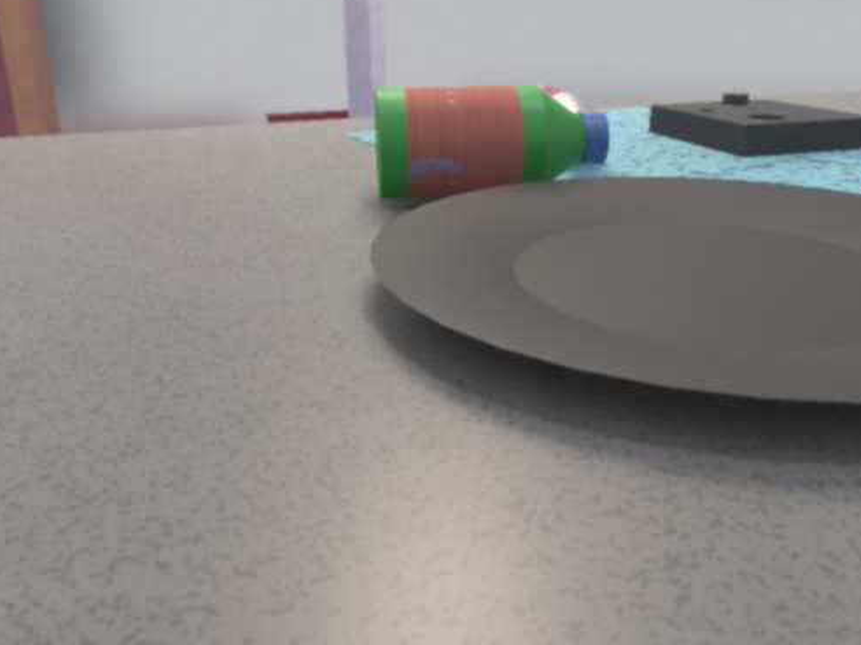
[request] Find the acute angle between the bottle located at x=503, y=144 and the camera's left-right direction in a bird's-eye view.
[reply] around 6°
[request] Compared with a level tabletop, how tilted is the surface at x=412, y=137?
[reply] around 75°
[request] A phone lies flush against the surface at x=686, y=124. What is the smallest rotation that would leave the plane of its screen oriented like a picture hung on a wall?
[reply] around 0°
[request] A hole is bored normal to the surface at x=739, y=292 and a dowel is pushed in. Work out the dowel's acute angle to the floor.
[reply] around 90°
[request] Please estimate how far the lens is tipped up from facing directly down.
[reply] around 68°
